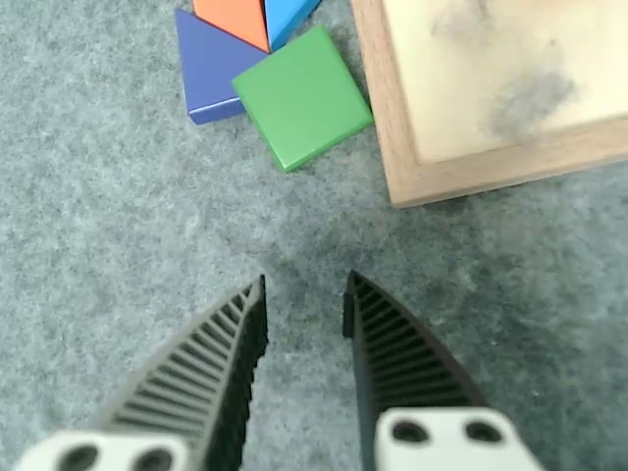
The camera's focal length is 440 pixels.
foreground pick, the green square at pixel (302,97) vs point (67,240)	green square at pixel (302,97)
more remote of point (411,177) and the dark blue triangle at pixel (211,69)	dark blue triangle at pixel (211,69)
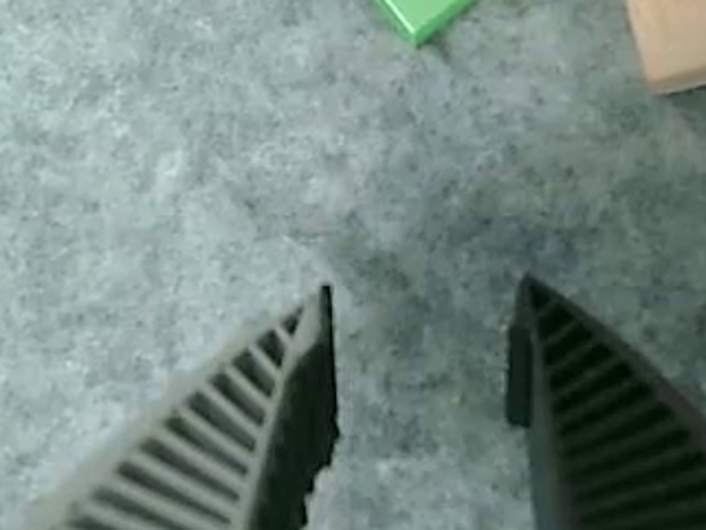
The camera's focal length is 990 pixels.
foreground pick, point (339,489) vs point (7,155)	point (339,489)
